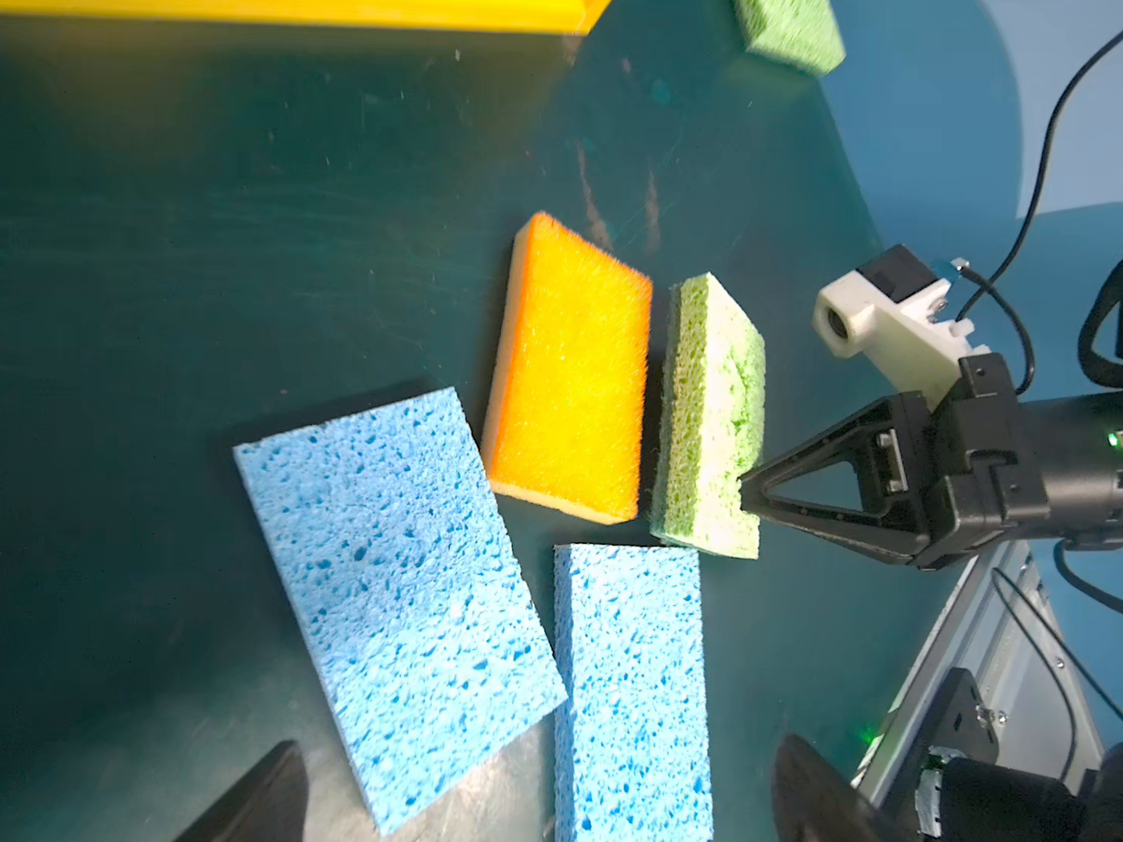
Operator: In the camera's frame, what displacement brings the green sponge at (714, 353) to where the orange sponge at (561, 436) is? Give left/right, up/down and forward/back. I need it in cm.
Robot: Left 7.8 cm, then down 4.0 cm, then back 4.2 cm.
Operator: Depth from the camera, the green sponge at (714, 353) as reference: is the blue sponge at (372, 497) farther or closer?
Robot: Closer.
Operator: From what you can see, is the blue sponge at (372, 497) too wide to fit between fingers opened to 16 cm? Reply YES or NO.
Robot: NO.
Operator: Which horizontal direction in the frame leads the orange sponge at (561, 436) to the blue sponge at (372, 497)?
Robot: Left.
